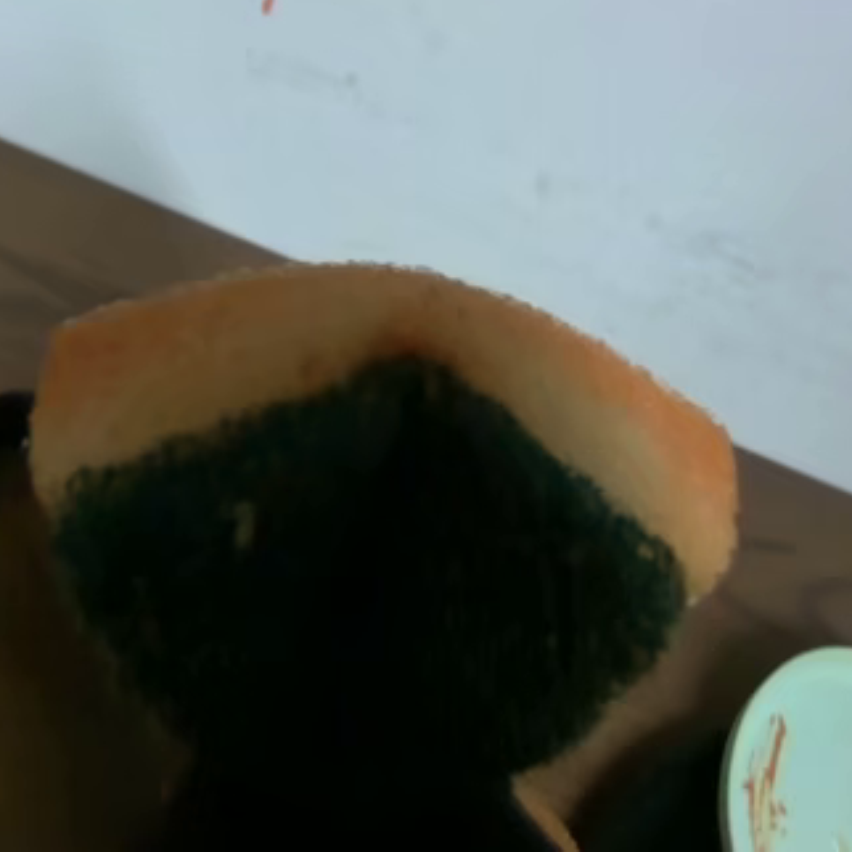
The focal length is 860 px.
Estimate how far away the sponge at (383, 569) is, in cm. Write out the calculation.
Real size: about 4.0 cm
Endpoints: (383, 268), (383, 781)
Apparent size = 781 - 268 = 513 px
Depth = focal length * real size / apparent size = 860 * 4.0 / 513 = 6.7 cm
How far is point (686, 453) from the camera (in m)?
0.07
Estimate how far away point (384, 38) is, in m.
0.44
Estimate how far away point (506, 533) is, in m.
0.06
